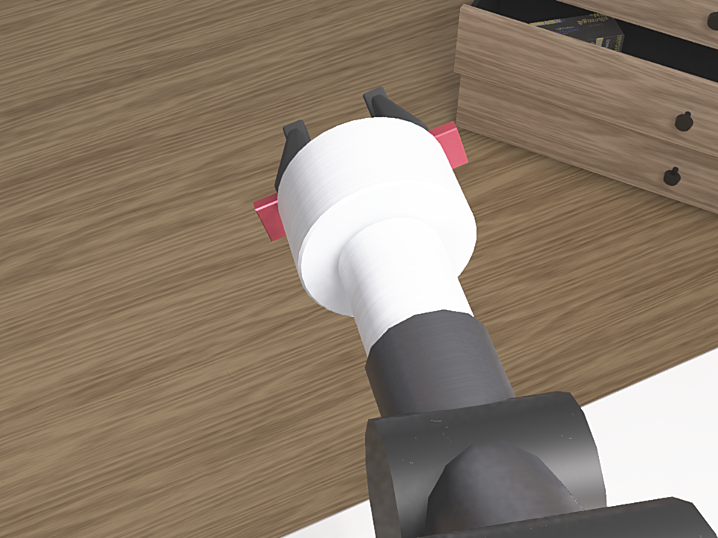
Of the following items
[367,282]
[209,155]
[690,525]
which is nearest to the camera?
[690,525]

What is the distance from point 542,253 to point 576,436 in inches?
68.75

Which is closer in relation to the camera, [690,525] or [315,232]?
[690,525]

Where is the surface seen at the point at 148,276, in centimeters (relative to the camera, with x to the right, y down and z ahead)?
(-32.5, 1.1, 215.9)

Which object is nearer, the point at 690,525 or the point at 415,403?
the point at 690,525

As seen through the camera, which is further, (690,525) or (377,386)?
(377,386)

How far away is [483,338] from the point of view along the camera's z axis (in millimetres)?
535

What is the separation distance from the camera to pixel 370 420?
500 millimetres

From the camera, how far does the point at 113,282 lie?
7.051 feet

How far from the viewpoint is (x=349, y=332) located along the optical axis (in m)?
2.096

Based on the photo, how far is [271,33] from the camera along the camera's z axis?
2.557 meters

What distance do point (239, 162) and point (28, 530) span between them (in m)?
0.748

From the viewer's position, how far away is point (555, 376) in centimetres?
205.2

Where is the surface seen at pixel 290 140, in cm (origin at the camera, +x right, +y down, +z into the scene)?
(-3.2, -6.0, 64.6)

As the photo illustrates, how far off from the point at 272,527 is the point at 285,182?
1326 mm

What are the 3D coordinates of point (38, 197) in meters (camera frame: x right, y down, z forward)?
(-0.519, -0.116, 2.264)

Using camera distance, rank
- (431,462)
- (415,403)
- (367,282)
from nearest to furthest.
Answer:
1. (431,462)
2. (415,403)
3. (367,282)

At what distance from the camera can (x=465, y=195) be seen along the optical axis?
90.33 inches

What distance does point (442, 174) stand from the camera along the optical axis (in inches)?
23.04

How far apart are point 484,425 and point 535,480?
0.181 ft

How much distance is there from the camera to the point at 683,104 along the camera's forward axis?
2088 millimetres

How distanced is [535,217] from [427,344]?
176.5 centimetres

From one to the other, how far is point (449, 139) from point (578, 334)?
1524mm
